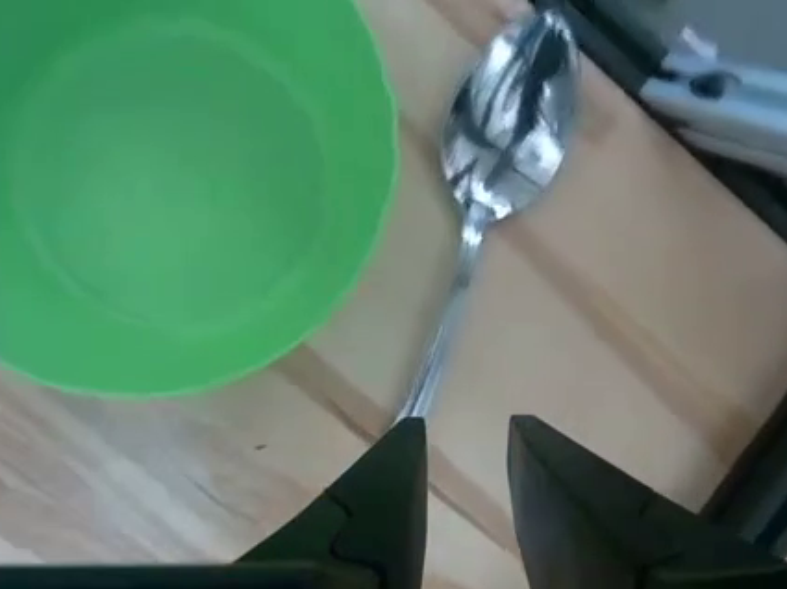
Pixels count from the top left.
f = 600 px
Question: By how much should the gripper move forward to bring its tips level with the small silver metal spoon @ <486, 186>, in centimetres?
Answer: 8.7

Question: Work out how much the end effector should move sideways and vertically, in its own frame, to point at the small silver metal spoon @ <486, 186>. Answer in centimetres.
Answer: 0.9 to the right and 3.7 up

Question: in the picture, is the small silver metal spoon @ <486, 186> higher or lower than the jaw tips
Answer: higher

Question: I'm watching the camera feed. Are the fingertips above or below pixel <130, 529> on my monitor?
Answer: above

